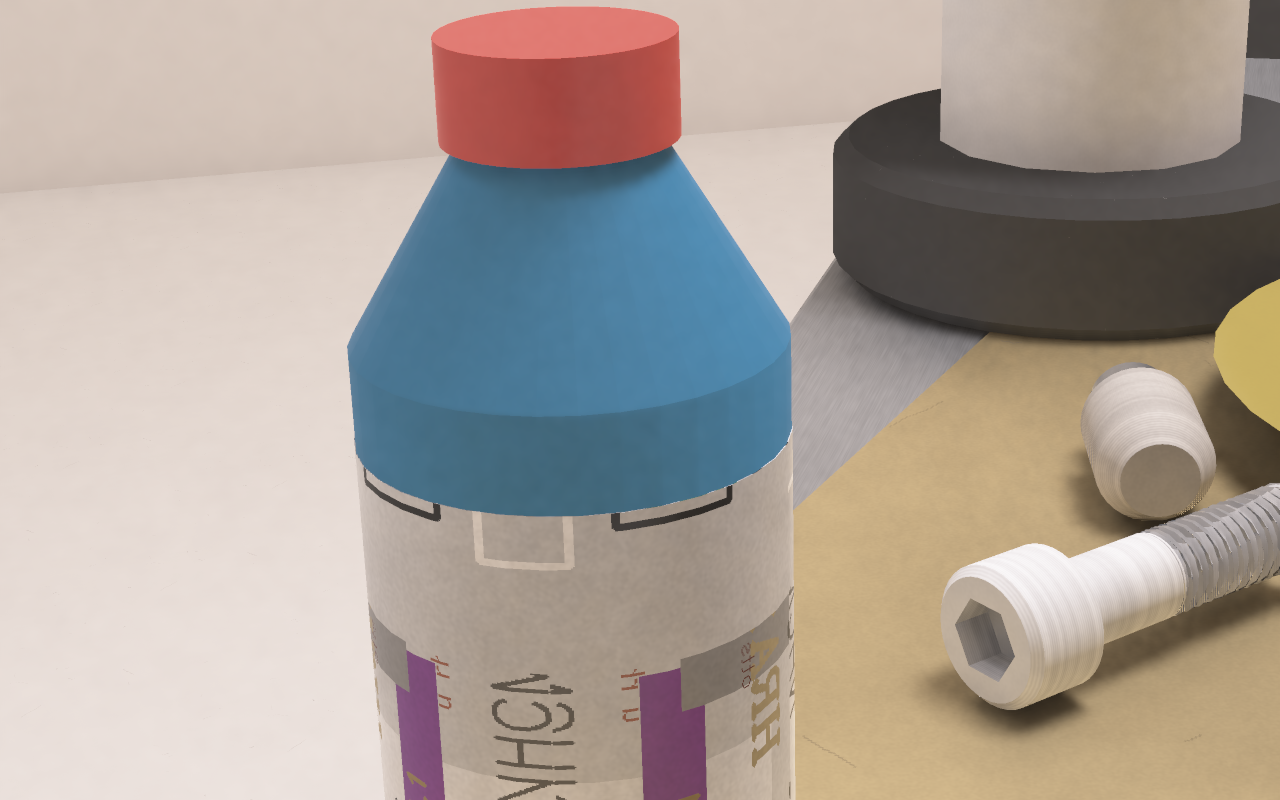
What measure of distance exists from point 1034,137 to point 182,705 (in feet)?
4.157

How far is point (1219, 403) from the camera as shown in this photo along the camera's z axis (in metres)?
0.491

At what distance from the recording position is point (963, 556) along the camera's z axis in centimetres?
42.3

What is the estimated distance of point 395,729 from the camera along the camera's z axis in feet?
0.943

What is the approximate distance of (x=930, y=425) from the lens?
485 millimetres

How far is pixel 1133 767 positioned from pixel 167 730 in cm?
138.8

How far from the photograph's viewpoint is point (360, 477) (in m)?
0.281

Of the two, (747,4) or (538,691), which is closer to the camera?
(538,691)

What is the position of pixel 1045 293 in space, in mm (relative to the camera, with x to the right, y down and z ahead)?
(96, -25, 526)

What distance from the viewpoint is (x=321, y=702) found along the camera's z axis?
1.689m

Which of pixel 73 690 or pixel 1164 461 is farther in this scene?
pixel 73 690

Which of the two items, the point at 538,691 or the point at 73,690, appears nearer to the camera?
the point at 538,691

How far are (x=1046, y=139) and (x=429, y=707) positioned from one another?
30.8 cm

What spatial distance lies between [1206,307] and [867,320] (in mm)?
82

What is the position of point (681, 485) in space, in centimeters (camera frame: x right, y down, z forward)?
(0.5, 1.0, 26.4)

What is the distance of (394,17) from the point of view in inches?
121.50

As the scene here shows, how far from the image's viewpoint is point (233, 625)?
181.4cm
